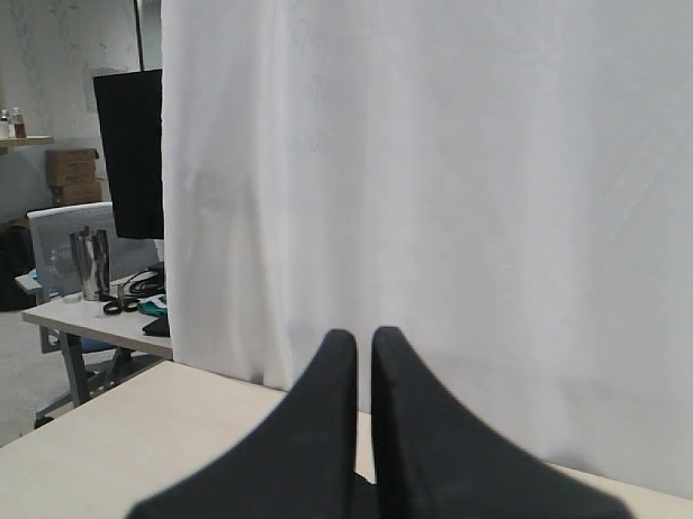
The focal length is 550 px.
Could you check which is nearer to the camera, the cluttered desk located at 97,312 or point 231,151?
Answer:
point 231,151
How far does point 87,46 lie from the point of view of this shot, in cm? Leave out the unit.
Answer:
495.0
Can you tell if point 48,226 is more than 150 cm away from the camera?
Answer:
yep
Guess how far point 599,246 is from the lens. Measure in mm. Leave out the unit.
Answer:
648
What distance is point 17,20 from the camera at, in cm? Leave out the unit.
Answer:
449.9
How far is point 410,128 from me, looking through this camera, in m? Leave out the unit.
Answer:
0.726
